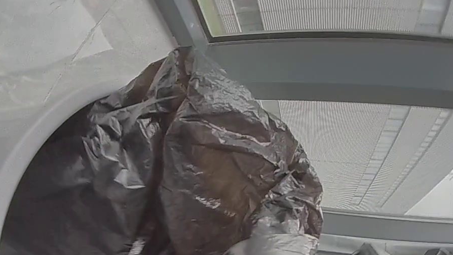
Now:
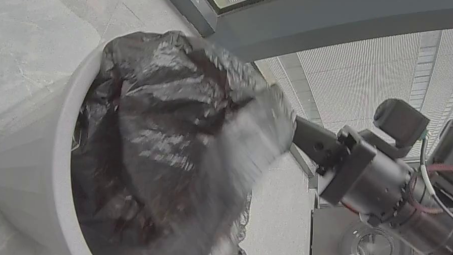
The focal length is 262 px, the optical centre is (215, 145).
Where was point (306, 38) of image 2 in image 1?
[294, 88]
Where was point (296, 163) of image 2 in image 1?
hidden
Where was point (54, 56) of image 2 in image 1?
[23, 58]
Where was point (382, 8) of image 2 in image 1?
[375, 75]
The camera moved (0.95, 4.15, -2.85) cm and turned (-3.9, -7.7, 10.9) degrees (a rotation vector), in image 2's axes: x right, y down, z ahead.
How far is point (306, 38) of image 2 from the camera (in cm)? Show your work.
Match in image 1: (294, 88)
Lens distortion: too large to triangulate
Depth ≈ 54.3 cm
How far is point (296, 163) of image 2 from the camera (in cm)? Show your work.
Match in image 1: hidden, so can't triangulate
Depth ≈ 150.1 cm
